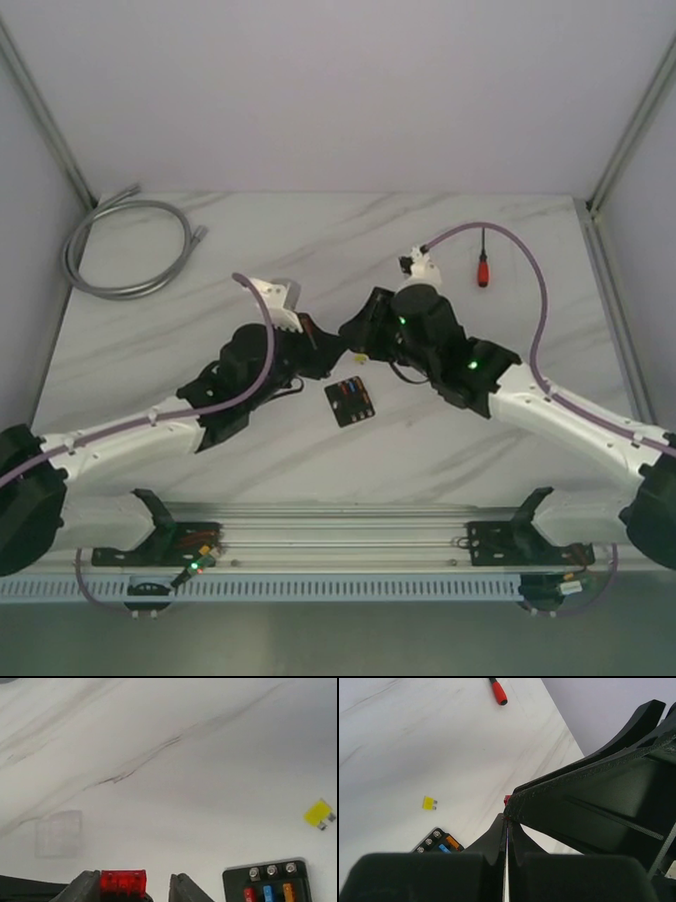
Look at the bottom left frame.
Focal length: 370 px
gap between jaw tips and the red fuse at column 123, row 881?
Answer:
about 0.4 cm
